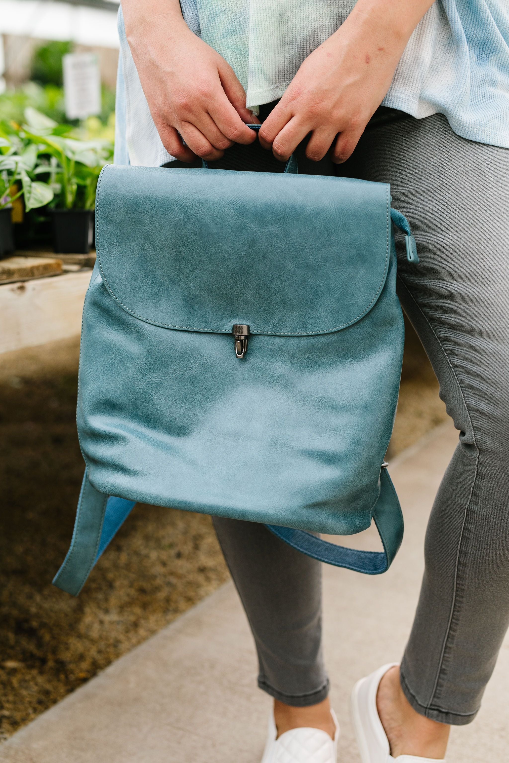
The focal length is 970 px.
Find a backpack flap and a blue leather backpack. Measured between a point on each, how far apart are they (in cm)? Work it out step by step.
Backpack flap: at (242, 247), depth: about 94.0 cm
Blue leather backpack: at (239, 356), depth: about 95.4 cm
Offset across the image: about 10.5 cm
Depth offset = 95.4 - 94.0 = 1.4 cm
Straight-line distance = sqrt(offset across the image^2 + depth offset^2) = sqrt(10.5^2 + 1.4^2) = 10.6 cm
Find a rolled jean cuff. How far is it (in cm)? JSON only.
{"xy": [435, 709], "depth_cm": 102.0}
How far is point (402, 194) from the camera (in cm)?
97.3
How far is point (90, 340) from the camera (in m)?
0.993
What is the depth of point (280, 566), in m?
1.105
